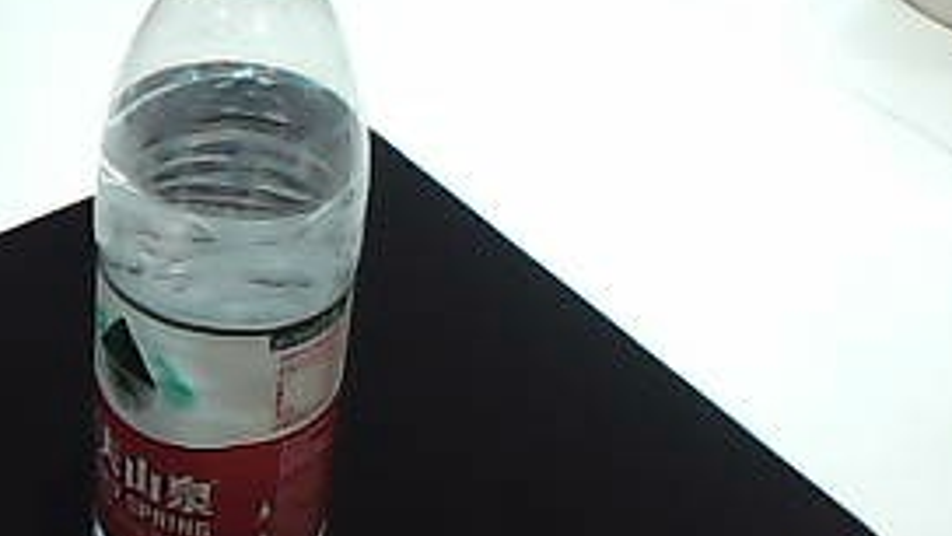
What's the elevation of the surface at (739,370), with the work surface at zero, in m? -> About 0.000 metres
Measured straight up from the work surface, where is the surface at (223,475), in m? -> About 0.081 metres
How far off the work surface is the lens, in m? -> About 0.383 metres
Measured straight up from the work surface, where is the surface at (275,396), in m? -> About 0.104 metres
